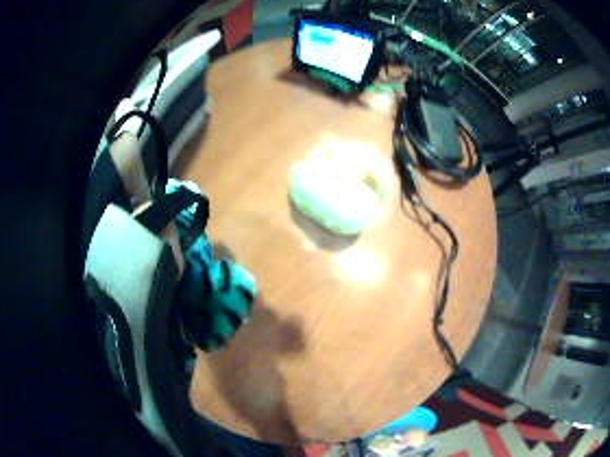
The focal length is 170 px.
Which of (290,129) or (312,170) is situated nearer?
(312,170)

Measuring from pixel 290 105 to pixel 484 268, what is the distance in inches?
15.08

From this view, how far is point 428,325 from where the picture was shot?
14.9cm

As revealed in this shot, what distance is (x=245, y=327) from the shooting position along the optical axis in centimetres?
15.7

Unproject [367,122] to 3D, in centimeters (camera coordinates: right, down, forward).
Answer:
(7.6, -14.5, 18.8)

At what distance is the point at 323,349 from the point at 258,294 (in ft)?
0.30

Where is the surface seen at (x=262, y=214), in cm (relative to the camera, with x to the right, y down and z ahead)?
(-4.4, -1.5, 17.3)

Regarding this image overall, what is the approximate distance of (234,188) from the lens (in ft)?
0.58

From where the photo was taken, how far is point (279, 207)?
17.4 centimetres

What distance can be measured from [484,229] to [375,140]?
22.9 cm

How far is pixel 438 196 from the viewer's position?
0.17 meters

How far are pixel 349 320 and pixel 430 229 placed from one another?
0.493ft

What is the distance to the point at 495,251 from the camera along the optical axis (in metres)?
0.15

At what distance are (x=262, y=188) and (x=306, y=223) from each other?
0.199 ft

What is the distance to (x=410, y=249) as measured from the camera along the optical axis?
166mm

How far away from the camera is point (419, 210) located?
0.17 m

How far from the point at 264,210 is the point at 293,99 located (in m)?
0.16

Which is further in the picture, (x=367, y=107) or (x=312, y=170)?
(x=367, y=107)

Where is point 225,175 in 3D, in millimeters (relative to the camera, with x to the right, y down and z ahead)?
(-93, -60, 180)

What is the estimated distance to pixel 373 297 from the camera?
0.16 meters
